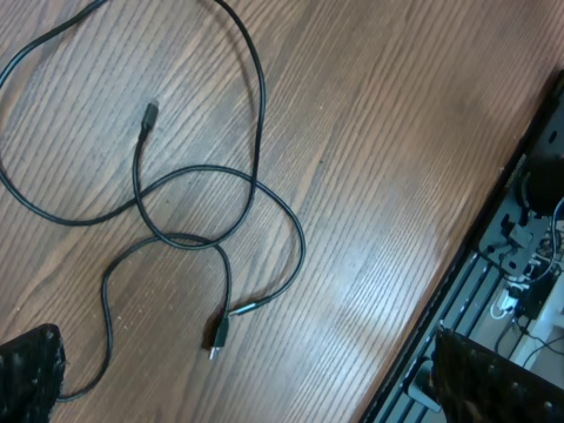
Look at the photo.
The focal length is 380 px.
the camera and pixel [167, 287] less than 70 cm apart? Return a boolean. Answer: True
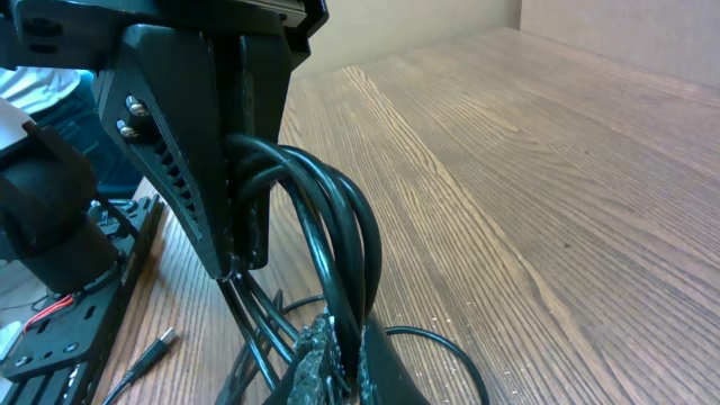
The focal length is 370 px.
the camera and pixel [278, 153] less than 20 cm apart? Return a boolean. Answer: True
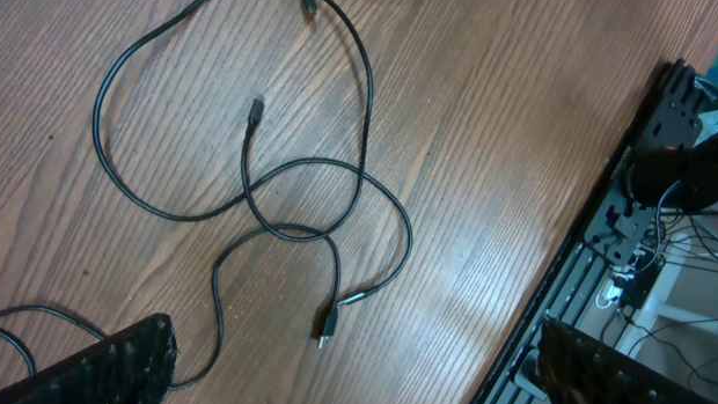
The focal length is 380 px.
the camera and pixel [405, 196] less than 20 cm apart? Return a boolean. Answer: False
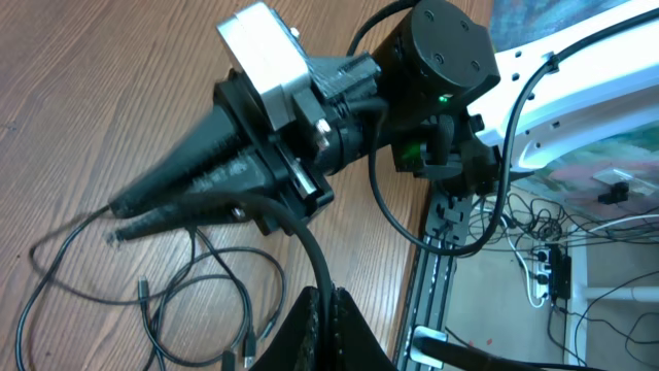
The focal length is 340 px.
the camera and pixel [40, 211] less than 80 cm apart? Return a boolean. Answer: True
